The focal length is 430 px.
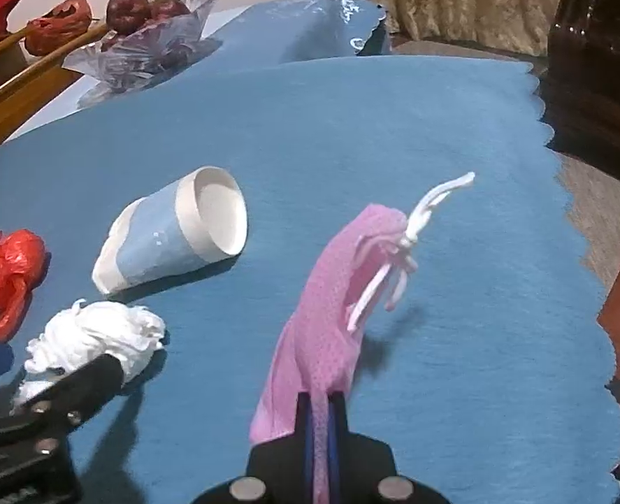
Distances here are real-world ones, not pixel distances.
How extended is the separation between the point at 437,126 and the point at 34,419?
0.30 m

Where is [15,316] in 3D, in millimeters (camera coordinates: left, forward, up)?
(203, 242, -38)

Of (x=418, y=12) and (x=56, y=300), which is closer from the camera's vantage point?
(x=56, y=300)

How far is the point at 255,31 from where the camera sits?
669 millimetres

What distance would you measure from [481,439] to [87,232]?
30.3 cm

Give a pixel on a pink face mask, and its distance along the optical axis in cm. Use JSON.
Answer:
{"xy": [331, 292], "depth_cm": 11.5}

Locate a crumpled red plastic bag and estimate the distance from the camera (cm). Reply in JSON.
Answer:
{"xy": [6, 278], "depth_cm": 25.1}

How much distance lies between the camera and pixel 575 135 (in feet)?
3.32

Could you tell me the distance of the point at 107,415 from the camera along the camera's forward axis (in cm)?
18.1

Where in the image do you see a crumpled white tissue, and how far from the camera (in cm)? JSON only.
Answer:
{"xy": [101, 334], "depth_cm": 17.2}

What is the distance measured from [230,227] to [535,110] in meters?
0.25

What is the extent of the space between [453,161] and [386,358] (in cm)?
15.0

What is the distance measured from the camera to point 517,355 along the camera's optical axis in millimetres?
164

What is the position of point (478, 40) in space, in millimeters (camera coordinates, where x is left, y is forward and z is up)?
(-812, 1818, 1064)

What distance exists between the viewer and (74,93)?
0.74 m

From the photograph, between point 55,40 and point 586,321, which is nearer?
point 586,321

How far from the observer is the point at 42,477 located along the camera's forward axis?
0.293 feet

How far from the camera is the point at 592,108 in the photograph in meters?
0.90

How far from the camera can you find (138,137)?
40.6 cm

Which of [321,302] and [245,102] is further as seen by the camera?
[245,102]
